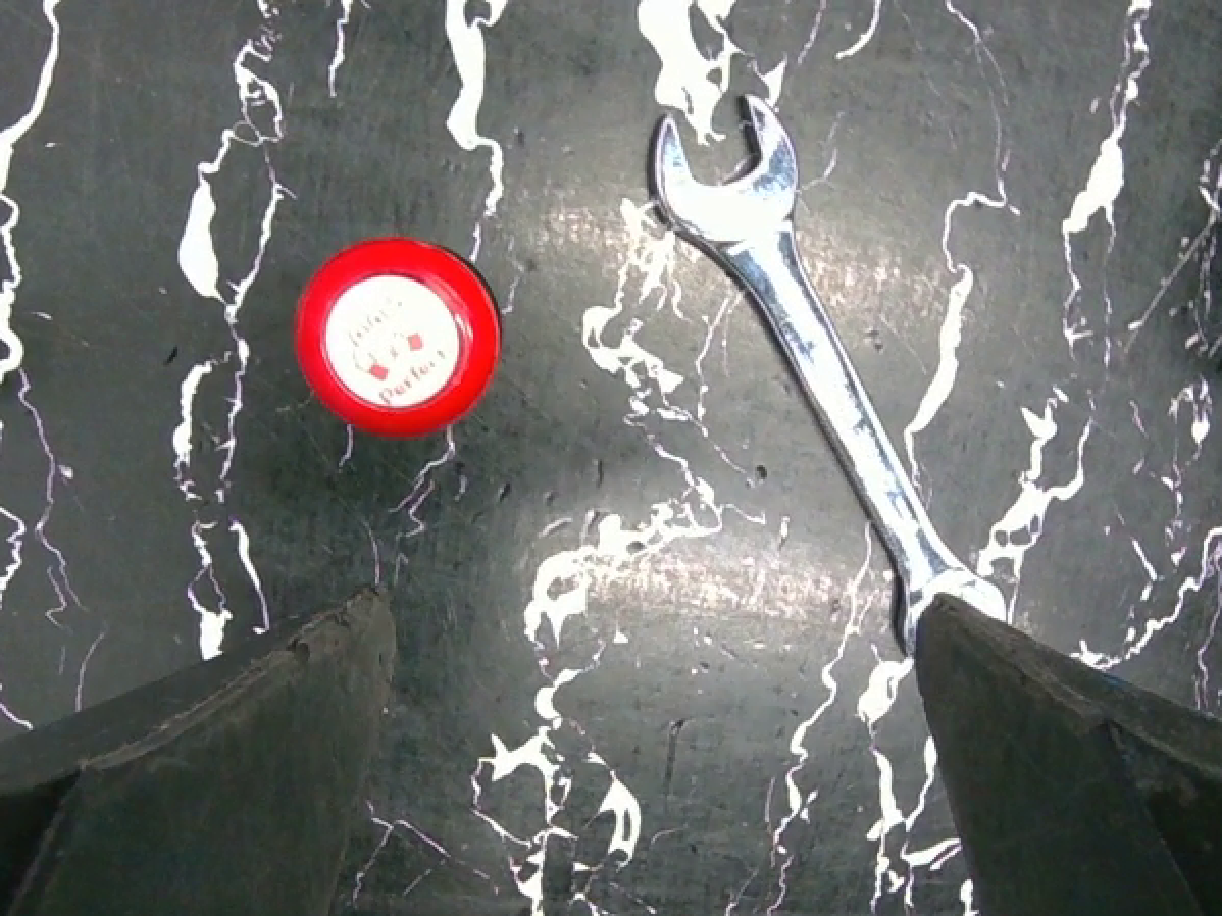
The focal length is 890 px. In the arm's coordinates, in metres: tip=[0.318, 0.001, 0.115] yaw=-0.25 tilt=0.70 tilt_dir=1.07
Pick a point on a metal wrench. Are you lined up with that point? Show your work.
Metal wrench: pixel (727, 215)
Spot straight below the gripper: (582, 492)
Gap right in the picture ≈ 0.037 m
Gap up in the picture ≈ 0.073 m
Picture right, in the arm's axes = (cos(yaw), sin(yaw)) = (cos(-0.25), sin(-0.25)) = (0.969, -0.247)
Picture up, in the arm's axes = (-sin(yaw), cos(yaw)) = (0.247, 0.969)
Move = gap right · picture right + gap up · picture up = 0.037 · (0.969, -0.247) + 0.073 · (0.247, 0.969) = (0.054, 0.062) m
Target = tip + move = (0.318, 0.001) + (0.054, 0.062) = (0.372, 0.063) m
Length of the move = √(0.054² + 0.062²) = 0.082 m
Lined up (within 0.02 m)? 0.082 ≥ 0.02, so no
